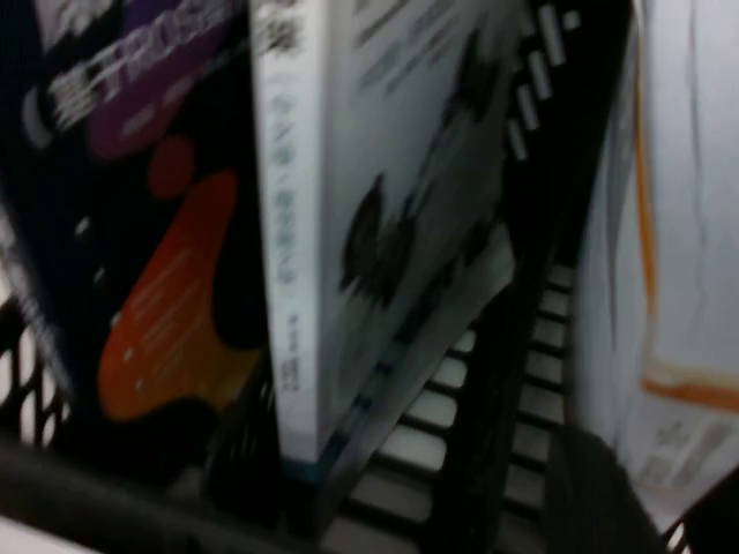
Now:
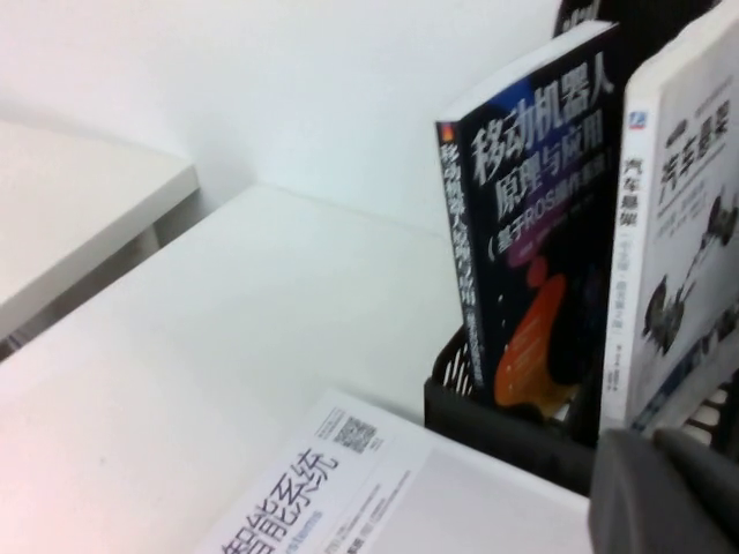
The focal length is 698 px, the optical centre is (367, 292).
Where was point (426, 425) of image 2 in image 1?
out of view
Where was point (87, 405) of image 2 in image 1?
out of view
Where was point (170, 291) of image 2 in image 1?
out of view
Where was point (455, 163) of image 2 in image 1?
out of view
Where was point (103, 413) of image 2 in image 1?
out of view
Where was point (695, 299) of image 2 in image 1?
[435, 210]
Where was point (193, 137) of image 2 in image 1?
out of view
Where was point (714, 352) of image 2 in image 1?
[459, 283]
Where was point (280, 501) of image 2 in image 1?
out of view
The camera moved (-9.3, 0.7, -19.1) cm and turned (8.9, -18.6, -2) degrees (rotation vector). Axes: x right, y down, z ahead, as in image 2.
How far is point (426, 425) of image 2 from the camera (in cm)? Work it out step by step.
Match in image 1: out of view, so can't triangulate
Depth ≈ 44.7 cm
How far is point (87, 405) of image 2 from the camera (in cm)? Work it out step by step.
Match in image 1: out of view, so can't triangulate
Depth ≈ 52.2 cm
